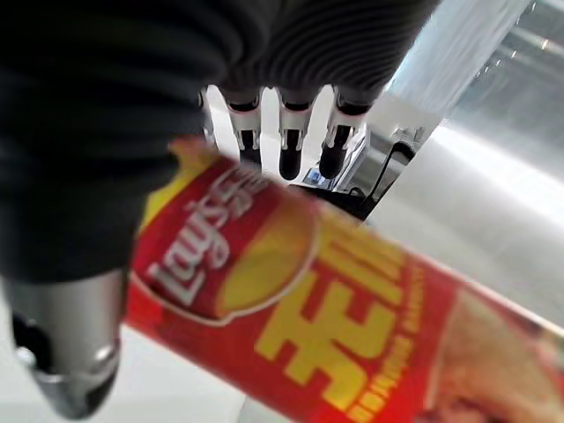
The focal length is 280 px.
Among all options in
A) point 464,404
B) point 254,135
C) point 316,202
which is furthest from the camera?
point 254,135

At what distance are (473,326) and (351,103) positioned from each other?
0.308 feet

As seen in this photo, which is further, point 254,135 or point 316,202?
point 254,135

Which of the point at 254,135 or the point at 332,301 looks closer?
the point at 332,301

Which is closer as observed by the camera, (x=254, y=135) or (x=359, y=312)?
(x=359, y=312)

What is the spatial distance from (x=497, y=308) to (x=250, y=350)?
0.076 metres

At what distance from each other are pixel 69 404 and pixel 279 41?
103 mm

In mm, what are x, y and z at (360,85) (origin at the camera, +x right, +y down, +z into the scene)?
(29, -43, 87)

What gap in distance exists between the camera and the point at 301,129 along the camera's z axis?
157 millimetres

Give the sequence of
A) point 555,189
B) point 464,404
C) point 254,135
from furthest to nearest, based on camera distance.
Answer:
point 555,189 → point 254,135 → point 464,404

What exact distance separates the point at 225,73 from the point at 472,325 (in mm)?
96

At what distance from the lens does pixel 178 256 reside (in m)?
0.082

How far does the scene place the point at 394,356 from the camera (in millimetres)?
76

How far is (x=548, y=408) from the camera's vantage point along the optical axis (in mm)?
68

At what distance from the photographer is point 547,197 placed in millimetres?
221

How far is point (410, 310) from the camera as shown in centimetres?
8.1

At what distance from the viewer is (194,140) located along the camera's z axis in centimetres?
9.9

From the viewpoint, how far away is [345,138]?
0.149m

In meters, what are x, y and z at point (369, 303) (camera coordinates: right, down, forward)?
(0.029, 0.022, 0.079)

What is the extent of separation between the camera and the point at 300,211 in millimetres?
91

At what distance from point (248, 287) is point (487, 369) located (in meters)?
0.068

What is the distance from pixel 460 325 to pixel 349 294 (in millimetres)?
33

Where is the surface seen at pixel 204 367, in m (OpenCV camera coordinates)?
(-0.019, 0.042, 0.083)
